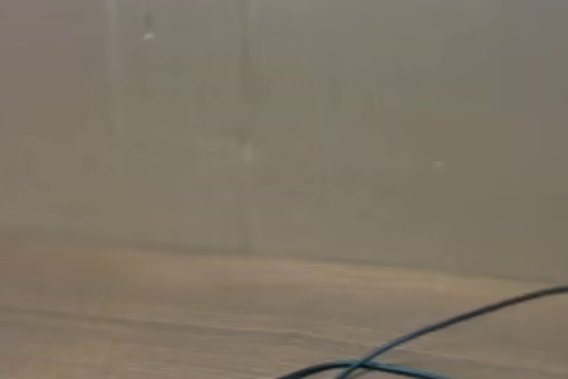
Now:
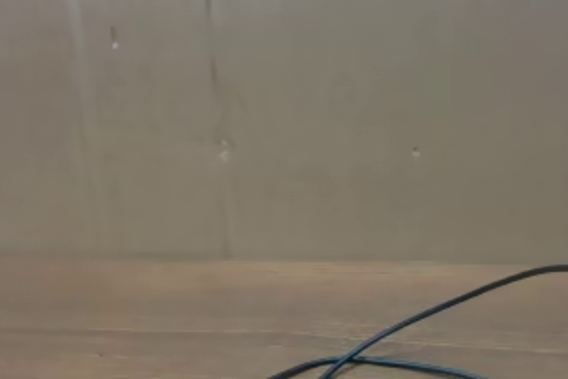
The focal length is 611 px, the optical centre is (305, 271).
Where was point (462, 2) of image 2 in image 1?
[498, 16]
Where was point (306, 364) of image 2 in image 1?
[318, 366]
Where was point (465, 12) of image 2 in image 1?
[501, 25]
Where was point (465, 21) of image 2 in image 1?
[500, 35]
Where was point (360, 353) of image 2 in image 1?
[373, 359]
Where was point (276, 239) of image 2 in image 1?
[293, 239]
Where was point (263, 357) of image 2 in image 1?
[275, 356]
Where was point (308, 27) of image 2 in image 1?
[342, 30]
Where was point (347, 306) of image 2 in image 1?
[361, 311]
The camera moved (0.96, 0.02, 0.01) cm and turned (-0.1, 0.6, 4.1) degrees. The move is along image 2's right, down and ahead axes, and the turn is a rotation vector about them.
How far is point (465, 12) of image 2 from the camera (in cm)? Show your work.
Same point in image 1: (501, 25)
Lens distortion: small
Without the rotation = (501, 25) rotated by (0.1, -0.6, -4.1) degrees = (476, 11)
Disparity in x = 476 - 465 = 11 px
Pixels from centre = 476 - 305 = 171 px
Depth = (focal length * move right - pixels from centre * move ahead) / disparity = (611 * 0.96 - 171 * 0.01) / 11 = (586.56 - 1.71) / 11 = 584.85 / 11 = 53.2 cm
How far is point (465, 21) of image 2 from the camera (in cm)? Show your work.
Same point in image 1: (500, 35)
Lens distortion: small
Without the rotation = (500, 35) rotated by (0.1, -0.6, -4.1) degrees = (476, 21)
Disparity in x = 476 - 465 = 11 px
Pixels from centre = 476 - 305 = 171 px
Depth = (focal length * move right - pixels from centre * move ahead) / disparity = (611 * 0.96 - 171 * 0.01) / 11 = (586.56 - 1.71) / 11 = 584.85 / 11 = 53.2 cm
